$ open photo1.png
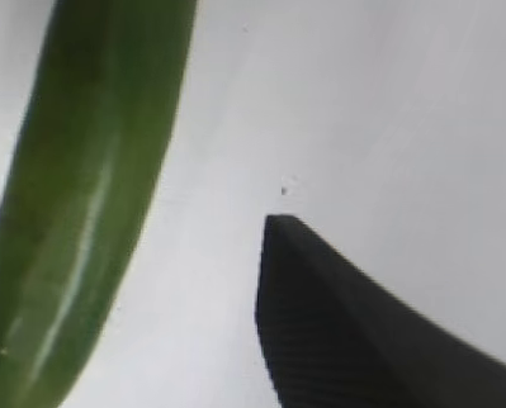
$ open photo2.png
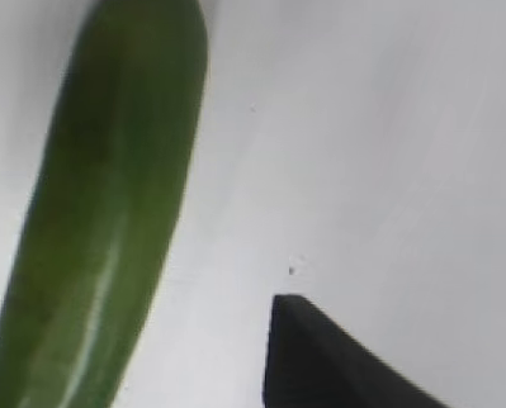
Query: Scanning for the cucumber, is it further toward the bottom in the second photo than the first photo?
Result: Yes.
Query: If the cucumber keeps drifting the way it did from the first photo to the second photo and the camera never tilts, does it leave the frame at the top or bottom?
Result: Bottom.
